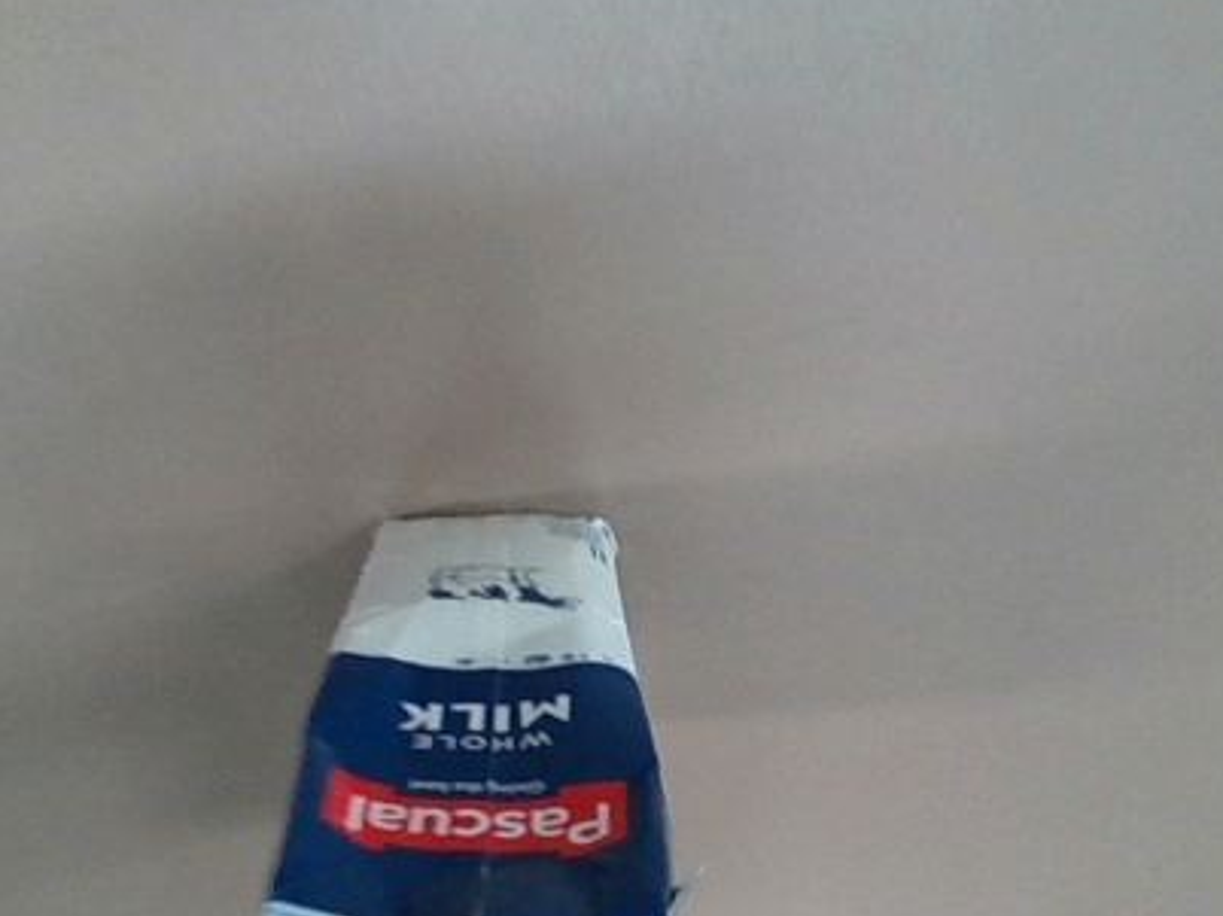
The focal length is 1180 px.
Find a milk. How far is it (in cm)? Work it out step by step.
Position in the image: (463, 856)
Endpoints: (276, 866), (668, 855)
Apparent span = √((668 - 276)² + (866 - 855)²) = 392 px
True span ≈ 6.3 cm
Depth = focal length · true span / apparent span = 1180 · 6.3 / 392 = 19.0 cm
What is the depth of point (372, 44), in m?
0.305
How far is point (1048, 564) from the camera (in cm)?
36.7
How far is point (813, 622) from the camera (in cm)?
37.6
